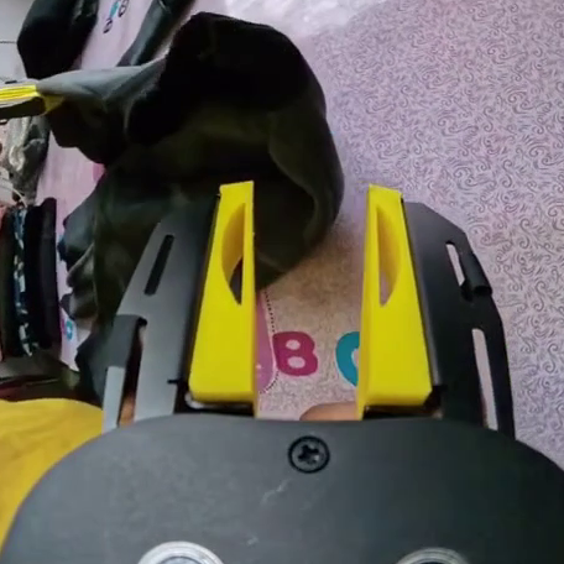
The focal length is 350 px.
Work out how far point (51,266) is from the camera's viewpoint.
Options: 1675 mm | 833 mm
833 mm
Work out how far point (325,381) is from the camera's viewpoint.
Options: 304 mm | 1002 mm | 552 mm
304 mm
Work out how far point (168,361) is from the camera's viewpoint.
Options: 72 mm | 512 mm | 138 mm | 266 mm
72 mm
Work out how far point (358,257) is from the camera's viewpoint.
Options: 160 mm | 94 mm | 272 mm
272 mm
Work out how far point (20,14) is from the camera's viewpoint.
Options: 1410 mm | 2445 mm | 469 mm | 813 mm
1410 mm
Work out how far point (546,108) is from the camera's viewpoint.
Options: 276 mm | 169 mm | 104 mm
169 mm
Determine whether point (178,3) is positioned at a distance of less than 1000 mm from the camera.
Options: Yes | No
Yes
